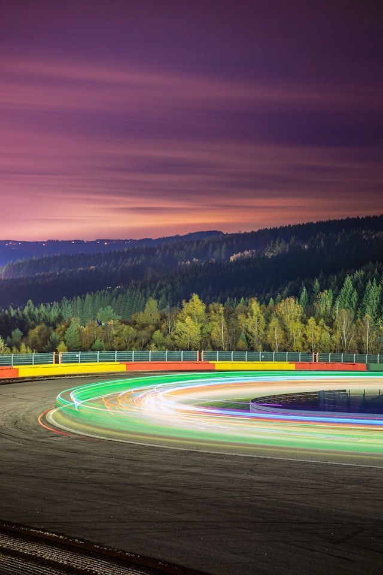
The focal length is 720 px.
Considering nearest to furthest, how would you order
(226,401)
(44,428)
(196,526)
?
(196,526), (44,428), (226,401)

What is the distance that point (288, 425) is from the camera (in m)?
19.8

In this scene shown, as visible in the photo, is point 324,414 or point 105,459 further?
point 324,414

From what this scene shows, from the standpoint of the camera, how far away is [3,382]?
36469 mm

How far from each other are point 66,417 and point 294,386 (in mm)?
15926

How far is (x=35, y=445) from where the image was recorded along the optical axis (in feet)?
55.9

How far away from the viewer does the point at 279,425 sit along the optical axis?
1984cm

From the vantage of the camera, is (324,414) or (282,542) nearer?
(282,542)

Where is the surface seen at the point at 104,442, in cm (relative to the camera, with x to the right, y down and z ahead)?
(-214, 381, 1761)

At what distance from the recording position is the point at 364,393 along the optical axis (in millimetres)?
29719

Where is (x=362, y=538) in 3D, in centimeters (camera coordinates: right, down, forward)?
(218, 318, 908)

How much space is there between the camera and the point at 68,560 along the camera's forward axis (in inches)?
330

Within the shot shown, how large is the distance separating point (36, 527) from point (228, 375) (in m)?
31.8

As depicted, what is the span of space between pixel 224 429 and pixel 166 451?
12.4ft

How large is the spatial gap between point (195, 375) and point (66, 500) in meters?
30.1

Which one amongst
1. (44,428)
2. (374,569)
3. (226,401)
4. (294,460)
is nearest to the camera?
(374,569)

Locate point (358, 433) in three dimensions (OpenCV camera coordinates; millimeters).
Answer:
(4278, 3756, 18359)

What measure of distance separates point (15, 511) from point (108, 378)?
28.3 metres

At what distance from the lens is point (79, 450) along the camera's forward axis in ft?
53.8

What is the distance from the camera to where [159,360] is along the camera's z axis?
5519 centimetres

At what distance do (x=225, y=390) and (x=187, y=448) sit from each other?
15.6 m

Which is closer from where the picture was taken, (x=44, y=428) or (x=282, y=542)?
(x=282, y=542)

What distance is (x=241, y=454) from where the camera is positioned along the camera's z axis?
51.6 ft
